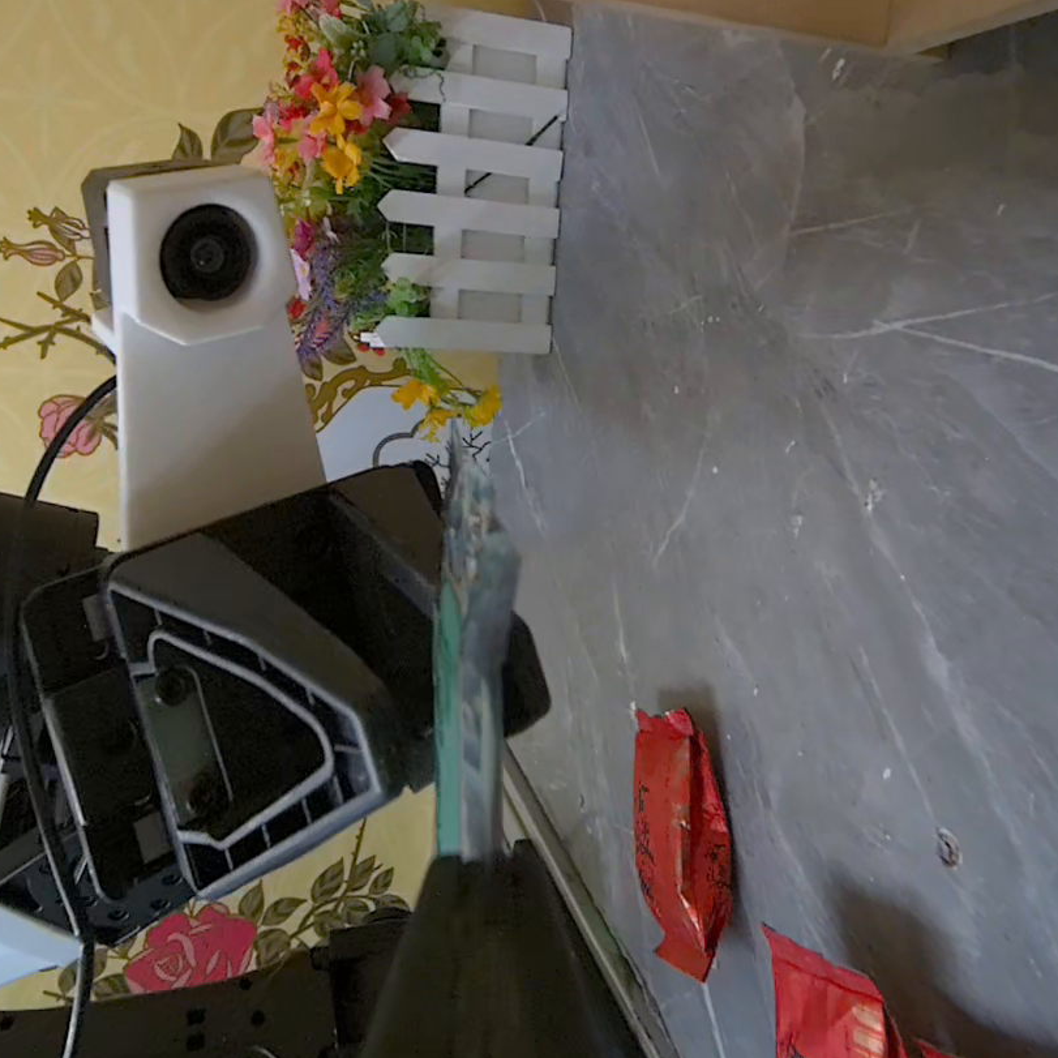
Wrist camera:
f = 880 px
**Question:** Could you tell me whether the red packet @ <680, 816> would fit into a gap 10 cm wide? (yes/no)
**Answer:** Yes.

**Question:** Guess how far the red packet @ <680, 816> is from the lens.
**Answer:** That's 0.379 m.

